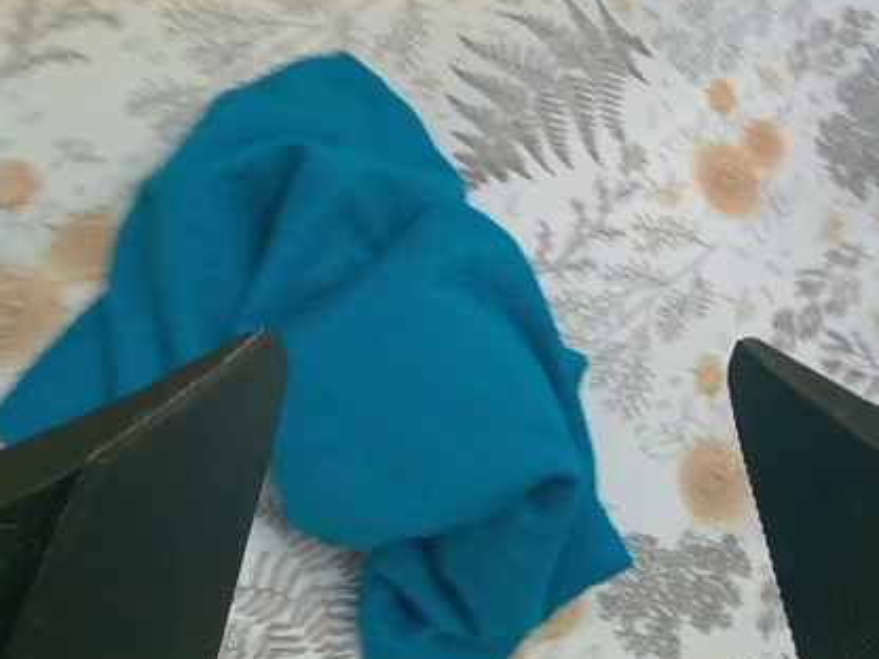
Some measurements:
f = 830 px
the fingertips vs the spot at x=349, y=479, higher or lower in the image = Higher.
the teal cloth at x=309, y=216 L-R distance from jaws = 0.07 m left.
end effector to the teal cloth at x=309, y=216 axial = 0.13 m.
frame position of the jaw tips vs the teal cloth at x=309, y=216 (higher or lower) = Lower.
